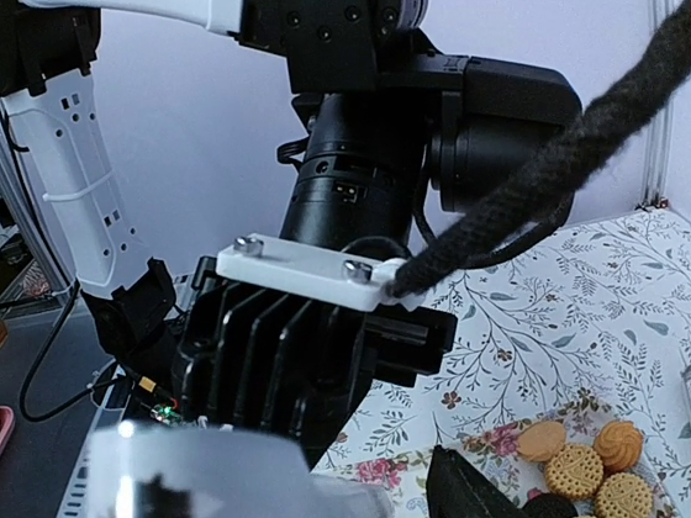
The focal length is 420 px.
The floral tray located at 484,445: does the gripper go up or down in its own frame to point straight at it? down
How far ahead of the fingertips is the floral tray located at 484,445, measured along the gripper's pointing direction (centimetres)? 13.9
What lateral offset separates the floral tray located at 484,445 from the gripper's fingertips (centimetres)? 14.6 to the right
